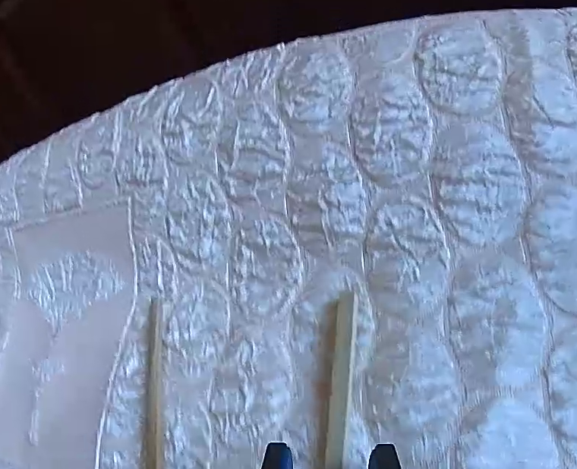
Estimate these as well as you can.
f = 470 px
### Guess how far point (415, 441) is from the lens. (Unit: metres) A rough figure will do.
0.12 metres.

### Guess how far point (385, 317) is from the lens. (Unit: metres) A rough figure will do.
0.15 metres.

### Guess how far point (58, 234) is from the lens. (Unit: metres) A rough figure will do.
0.23 metres.

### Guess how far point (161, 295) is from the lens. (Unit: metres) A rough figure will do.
0.20 metres.

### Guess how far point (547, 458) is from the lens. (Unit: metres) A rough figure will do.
0.11 metres.

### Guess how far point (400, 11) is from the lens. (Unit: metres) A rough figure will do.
0.55 metres.

